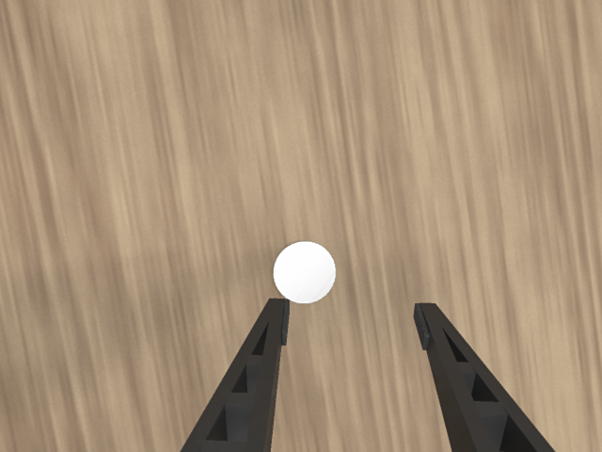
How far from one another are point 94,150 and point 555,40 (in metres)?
0.18

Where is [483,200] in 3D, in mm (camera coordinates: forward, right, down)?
(192, 70, -10)

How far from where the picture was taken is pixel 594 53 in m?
0.19

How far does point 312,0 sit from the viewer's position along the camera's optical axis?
0.18 m

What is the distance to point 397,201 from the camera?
18.9 cm

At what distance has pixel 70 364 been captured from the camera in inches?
7.12

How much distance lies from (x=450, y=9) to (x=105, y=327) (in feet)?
0.56

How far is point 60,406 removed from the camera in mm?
181

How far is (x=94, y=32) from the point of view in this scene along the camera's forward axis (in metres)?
0.18

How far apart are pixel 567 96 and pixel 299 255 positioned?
12.0 cm

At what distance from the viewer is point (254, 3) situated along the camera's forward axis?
180mm

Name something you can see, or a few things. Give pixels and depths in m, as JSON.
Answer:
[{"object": "coin", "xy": [304, 272], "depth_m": 0.185}]

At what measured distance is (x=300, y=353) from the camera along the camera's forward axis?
189mm

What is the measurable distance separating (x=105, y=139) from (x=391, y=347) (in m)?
0.13

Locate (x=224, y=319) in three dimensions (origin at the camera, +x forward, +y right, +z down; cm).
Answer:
(18.5, -2.8, 3.5)
